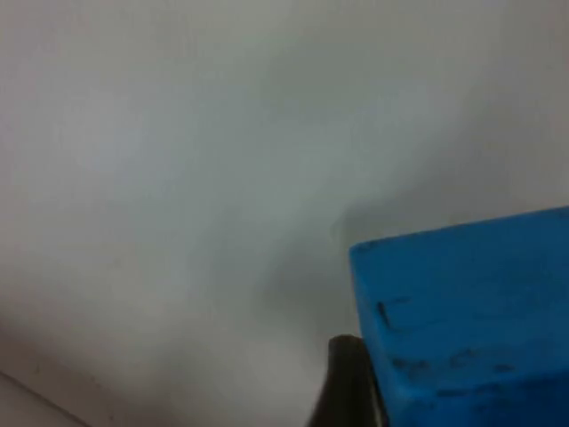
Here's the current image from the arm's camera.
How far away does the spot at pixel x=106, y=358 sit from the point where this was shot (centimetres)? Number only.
16.0
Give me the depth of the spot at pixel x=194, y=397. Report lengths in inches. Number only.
6.1
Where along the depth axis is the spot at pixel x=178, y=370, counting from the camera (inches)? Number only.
6.2
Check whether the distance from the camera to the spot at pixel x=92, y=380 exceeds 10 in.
No.
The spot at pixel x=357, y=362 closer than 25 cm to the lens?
Yes.
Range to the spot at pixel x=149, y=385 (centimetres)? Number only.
15.8
